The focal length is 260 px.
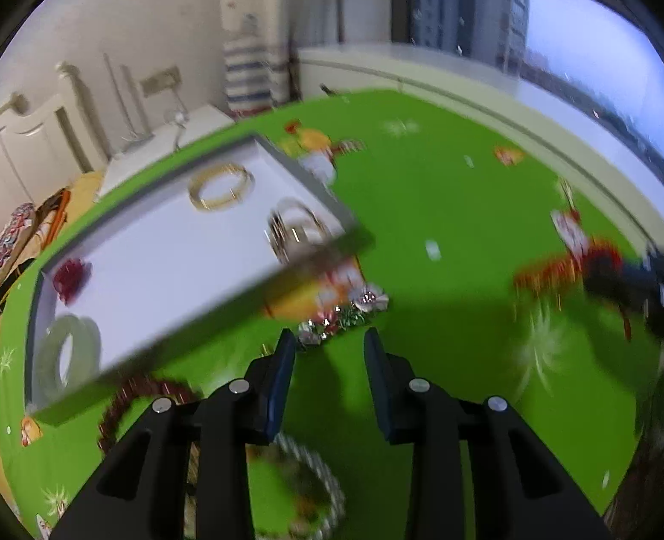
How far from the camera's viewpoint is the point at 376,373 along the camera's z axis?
0.084 metres

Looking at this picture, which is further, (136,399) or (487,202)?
(487,202)

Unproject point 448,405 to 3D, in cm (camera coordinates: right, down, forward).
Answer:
(3.3, 3.8, 6.2)

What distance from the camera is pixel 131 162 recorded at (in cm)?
65.9

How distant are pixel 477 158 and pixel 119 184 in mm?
899

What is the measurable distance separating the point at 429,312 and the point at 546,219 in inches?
6.65

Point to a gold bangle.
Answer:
(222, 187)

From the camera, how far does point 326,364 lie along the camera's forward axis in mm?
129

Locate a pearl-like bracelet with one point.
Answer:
[313,495]

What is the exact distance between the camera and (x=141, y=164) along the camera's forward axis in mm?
631

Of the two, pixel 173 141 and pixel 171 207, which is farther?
pixel 173 141

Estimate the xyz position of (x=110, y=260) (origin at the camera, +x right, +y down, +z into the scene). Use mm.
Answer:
(-204, -9, 179)

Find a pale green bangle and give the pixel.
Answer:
(68, 358)

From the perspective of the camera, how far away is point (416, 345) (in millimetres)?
131

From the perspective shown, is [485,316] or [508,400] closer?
[508,400]

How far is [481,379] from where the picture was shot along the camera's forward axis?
116 millimetres

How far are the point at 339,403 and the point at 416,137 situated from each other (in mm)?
280

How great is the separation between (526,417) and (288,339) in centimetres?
13.5

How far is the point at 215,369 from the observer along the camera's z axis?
0.127 m

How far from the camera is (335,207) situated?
0.517ft
